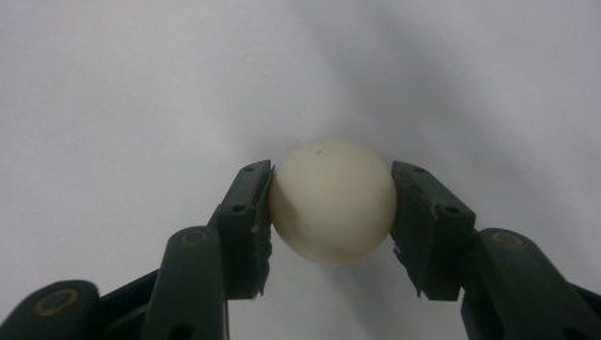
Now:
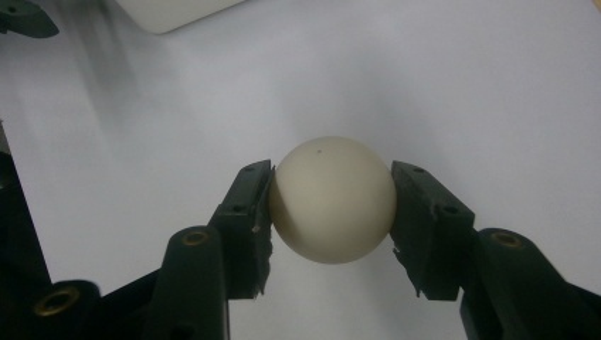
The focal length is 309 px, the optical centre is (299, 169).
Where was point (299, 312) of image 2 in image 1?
[146, 24]
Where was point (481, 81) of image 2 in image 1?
out of view
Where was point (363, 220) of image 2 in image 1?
moved
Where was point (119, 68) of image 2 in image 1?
out of view
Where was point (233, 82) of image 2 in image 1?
out of view
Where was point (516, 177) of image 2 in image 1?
out of view
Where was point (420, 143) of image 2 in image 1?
out of view
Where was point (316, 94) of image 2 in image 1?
out of view
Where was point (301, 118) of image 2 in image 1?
out of view
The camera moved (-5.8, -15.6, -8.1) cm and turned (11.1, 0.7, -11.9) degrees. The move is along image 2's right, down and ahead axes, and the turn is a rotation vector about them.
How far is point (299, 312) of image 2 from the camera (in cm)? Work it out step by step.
In image 1: (146, 24)
Lens distortion: small
With the camera's turn undone = (146, 24) rotated by (-11.1, -0.7, 11.9) degrees = (178, 65)
Parallax in y = 65 − 312 = -247 px
Pixels from centre = 65 − 169 = -104 px
Depth = (focal length × move down − pixels from centre × move ahead) / parallax = (309 × (-15.6) − (-104) × (-8.1)) / (-247) = (-4820.4 − 842.4) / (-247) = -5662.8 / (-247) = 22.9 cm
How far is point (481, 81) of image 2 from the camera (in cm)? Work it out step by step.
In image 1: out of view, so can't triangulate
Depth ≈ 25.8 cm
